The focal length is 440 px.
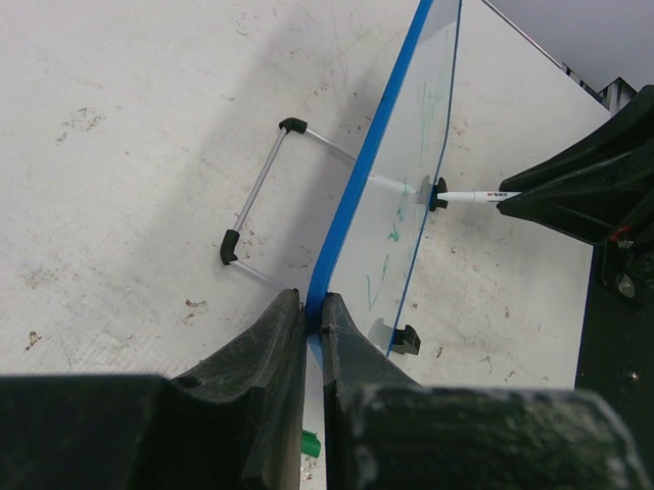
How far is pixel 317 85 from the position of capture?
432 mm

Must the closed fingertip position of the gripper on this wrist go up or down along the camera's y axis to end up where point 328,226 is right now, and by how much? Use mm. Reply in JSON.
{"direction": "up", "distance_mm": 35}

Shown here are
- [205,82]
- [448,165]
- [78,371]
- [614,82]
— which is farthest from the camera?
[614,82]

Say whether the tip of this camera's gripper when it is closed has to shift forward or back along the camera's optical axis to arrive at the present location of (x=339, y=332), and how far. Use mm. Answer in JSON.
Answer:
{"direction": "back", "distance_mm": 46}

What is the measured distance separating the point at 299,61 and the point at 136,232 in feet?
0.777

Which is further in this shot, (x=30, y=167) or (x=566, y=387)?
(x=566, y=387)

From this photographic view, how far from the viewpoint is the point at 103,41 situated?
352 millimetres

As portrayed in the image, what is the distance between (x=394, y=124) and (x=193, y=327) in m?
0.197

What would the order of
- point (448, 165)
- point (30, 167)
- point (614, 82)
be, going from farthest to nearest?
point (614, 82) → point (448, 165) → point (30, 167)

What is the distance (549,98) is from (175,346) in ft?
1.905

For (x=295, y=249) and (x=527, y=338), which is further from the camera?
(x=527, y=338)

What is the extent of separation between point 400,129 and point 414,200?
0.358ft

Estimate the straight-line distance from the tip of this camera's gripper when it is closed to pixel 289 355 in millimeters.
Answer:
57

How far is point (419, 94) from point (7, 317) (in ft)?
0.887

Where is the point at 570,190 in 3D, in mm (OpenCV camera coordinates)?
(173, -39, 311)

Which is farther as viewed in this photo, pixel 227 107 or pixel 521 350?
pixel 521 350

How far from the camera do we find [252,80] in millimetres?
401

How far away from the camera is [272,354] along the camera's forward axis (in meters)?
0.089

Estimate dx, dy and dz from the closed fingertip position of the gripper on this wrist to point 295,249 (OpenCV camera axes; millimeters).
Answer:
(-20, -15, 208)

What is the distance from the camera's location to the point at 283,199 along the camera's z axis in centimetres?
37.0

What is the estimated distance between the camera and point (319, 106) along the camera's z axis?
0.423m

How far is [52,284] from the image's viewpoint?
0.904ft

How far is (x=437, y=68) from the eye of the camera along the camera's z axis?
285mm

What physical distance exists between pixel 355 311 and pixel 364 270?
19mm

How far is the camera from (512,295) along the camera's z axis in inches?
17.36

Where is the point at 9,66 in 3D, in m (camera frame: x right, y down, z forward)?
(-0.226, -0.127, 0.313)

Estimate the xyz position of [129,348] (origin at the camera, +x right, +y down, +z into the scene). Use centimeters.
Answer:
(-12.6, 6.6, 28.1)
